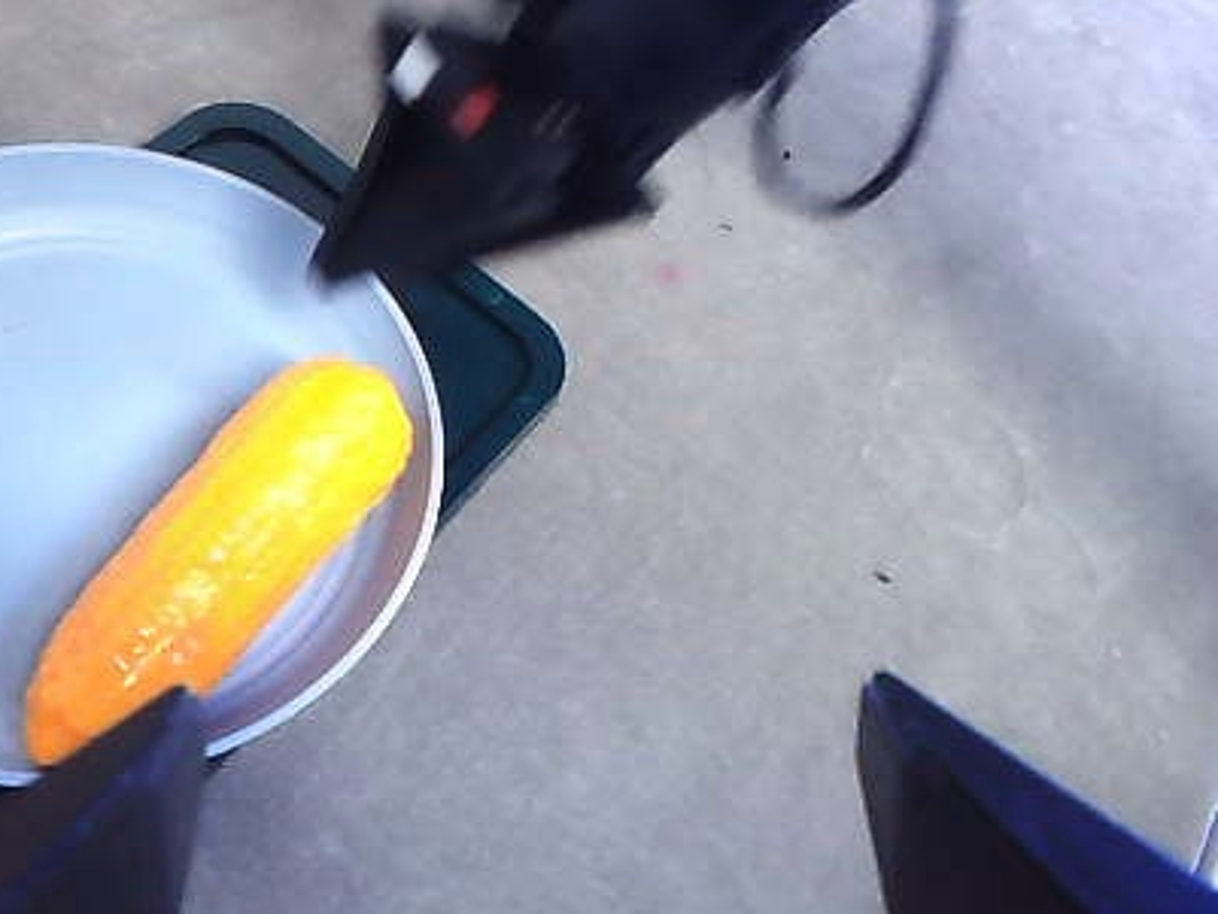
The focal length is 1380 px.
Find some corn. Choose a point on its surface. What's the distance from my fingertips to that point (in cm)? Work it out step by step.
Where the fingertips would meet: at (547, 718), depth ≈ 12.3 cm
Corn: at (220, 554), depth ≈ 35.7 cm
Ahead = object depth - fingertip depth = 35.7 - 12.3 = 23.4 cm
Right of the fingertips ≈ -8.3 cm
Down from the fingertips ≈ 1.4 cm
Distance = √(ahead² + right² + down²) = √(23.4² + (-8.3)² + 1.4²) = 24.9 cm
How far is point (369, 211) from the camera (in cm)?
37.4
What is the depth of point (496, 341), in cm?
47.2
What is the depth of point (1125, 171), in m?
0.617
